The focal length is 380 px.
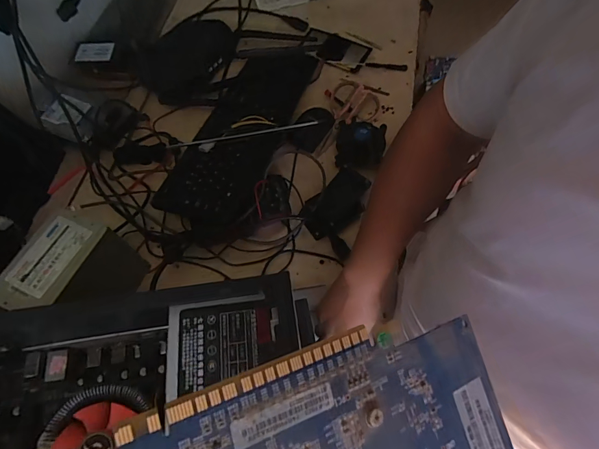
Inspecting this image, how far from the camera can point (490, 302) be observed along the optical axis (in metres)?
0.269

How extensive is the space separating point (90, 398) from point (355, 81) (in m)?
0.699

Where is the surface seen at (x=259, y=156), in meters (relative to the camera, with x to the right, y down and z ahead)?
(-0.070, -0.122, 0.685)

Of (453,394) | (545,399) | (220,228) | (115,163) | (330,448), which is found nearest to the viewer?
(330,448)

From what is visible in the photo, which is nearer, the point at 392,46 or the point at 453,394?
the point at 453,394

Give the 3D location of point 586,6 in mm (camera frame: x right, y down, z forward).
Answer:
(162, -123, 210)

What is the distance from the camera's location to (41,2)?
63.6 centimetres

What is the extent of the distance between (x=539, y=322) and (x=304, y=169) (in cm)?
50.1

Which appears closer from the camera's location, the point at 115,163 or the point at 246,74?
the point at 115,163

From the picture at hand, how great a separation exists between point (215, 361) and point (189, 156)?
0.480 m

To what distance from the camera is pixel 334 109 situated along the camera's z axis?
0.761 metres

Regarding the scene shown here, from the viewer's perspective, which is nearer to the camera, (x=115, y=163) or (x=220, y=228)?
(x=220, y=228)

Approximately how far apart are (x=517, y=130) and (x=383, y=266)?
262 millimetres

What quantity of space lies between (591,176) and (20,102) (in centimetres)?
75.6

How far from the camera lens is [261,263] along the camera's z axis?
2.117 ft

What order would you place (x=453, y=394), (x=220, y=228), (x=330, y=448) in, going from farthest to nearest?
(x=220, y=228) > (x=453, y=394) > (x=330, y=448)

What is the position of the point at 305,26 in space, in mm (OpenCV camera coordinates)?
(14, -443, 854)

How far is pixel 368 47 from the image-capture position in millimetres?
823

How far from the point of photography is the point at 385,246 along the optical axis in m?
0.460

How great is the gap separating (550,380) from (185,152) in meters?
0.611

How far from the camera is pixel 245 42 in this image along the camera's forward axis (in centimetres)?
82.6

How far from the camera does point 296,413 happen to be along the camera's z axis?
0.400 feet

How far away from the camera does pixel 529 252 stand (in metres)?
0.230
